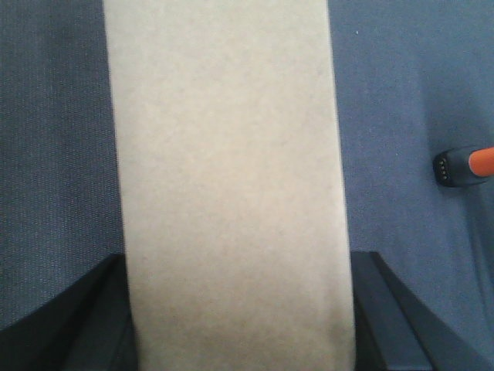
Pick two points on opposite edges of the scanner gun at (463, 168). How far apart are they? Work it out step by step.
Actual span ~ 4.6 cm
Opposite edges: (463, 148), (463, 186)
Apparent span = 186 - 148 = 38 px
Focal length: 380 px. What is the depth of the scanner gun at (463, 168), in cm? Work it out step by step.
Distance = focal length * actual span / apparent span = 380 * 4.6 / 38 = 46.0 cm
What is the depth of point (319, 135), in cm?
8.2
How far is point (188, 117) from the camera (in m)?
0.081
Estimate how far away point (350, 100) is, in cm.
42.5
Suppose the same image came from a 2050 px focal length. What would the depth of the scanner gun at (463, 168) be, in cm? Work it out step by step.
Distance = focal length * actual span / apparent span = 2050 * 4.6 / 38 = 248.2 cm
